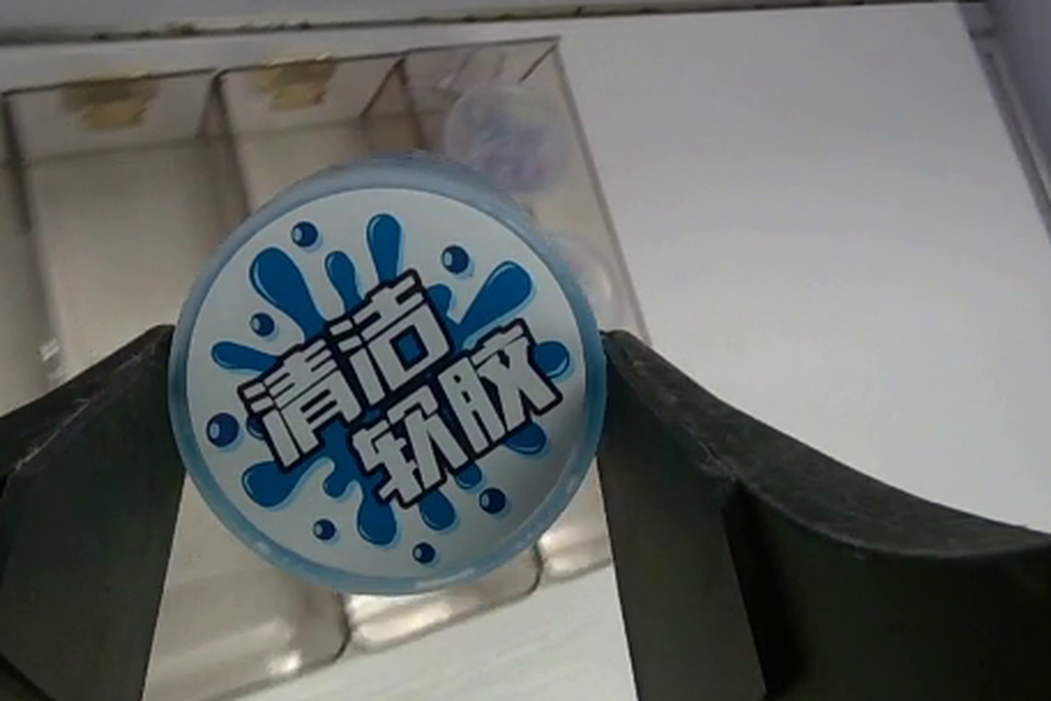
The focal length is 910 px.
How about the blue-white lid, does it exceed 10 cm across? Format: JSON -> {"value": false}
